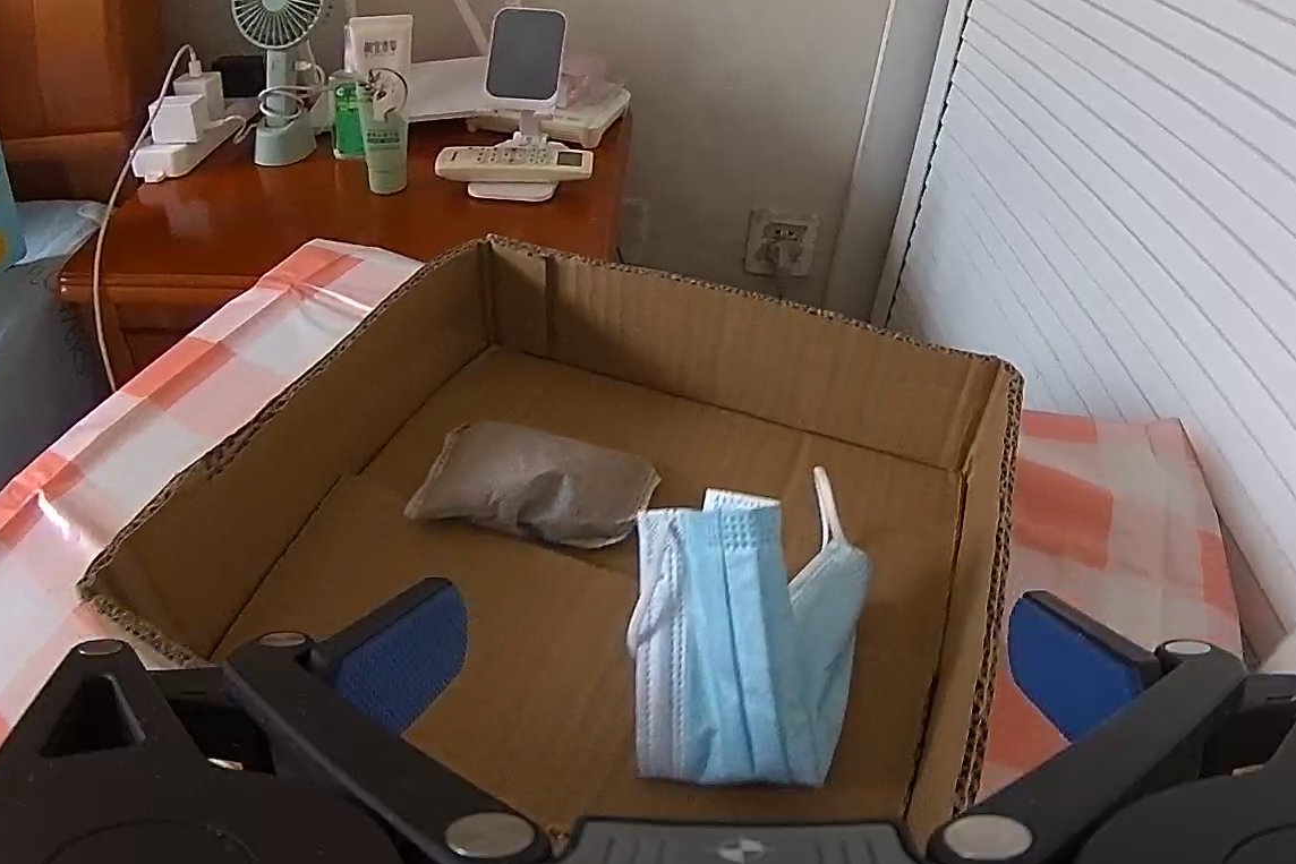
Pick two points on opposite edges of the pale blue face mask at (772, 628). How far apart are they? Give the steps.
Physical span ≈ 7.2 cm
Edges: (628, 628), (857, 628)
Apparent span = 857 − 628 = 229 px
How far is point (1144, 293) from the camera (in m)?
0.504
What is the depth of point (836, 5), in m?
0.870
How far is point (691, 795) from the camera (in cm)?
23.7
